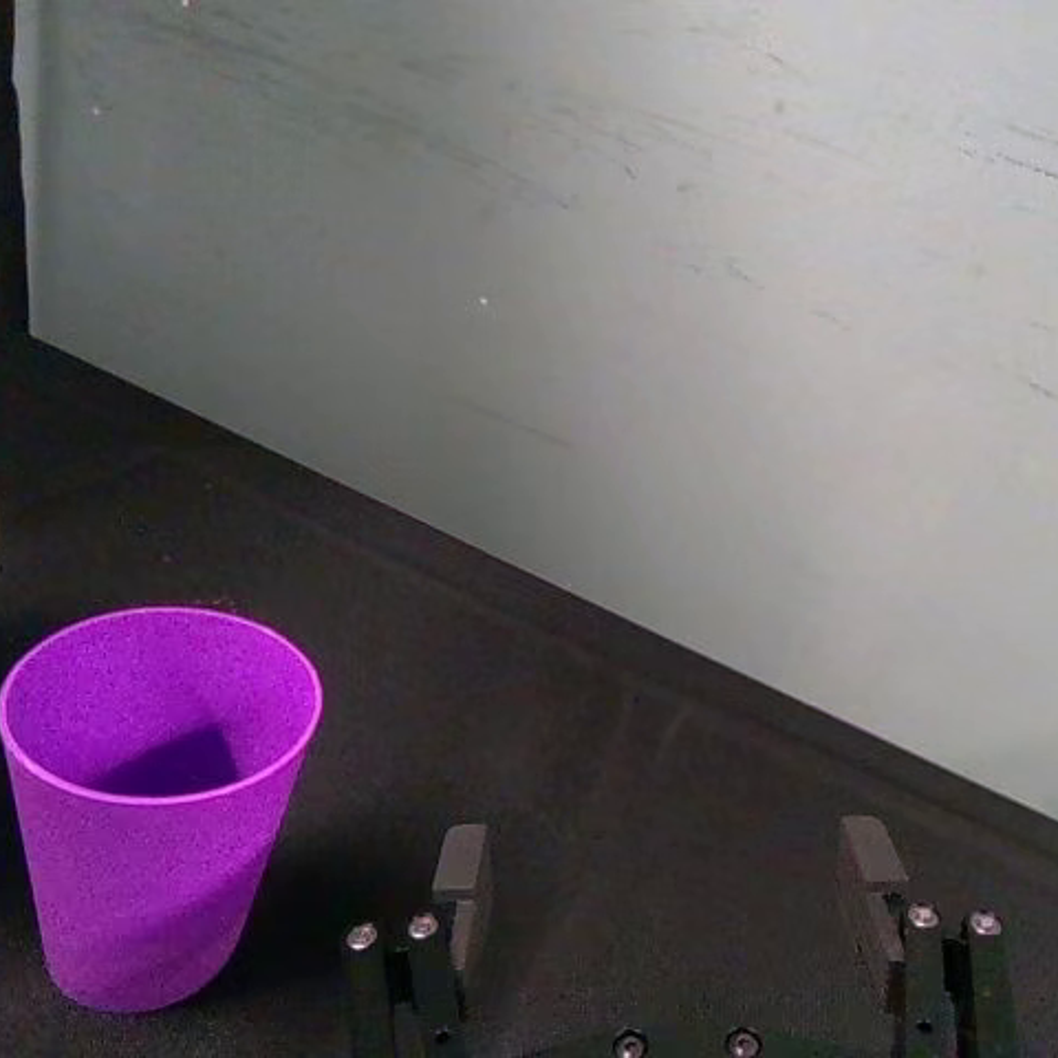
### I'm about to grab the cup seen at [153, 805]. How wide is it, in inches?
roughly 2.2 in

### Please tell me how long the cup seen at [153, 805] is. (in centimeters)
roughly 9.8 cm

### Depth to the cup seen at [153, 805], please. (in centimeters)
roughly 16.4 cm

